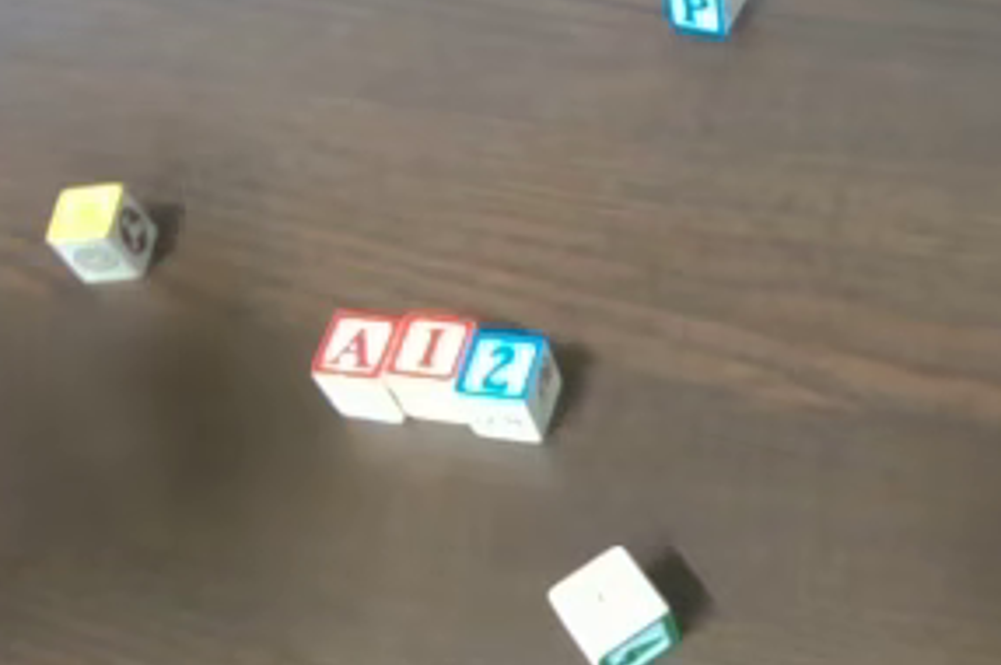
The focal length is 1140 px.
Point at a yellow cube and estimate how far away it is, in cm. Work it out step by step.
Location: (103, 225)
Edge pixels: (96, 188), (106, 282)
Size in pixels = sqrt((106 - 96)^2 + (282 - 188)^2) = 95 px
Physical size ≈ 4.1 cm
Distance = focal length * physical size / size in pixels = 1140 * 4.1 / 95 = 49.2 cm
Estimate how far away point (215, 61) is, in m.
0.585
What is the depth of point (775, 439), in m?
0.430
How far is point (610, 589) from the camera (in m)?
0.378
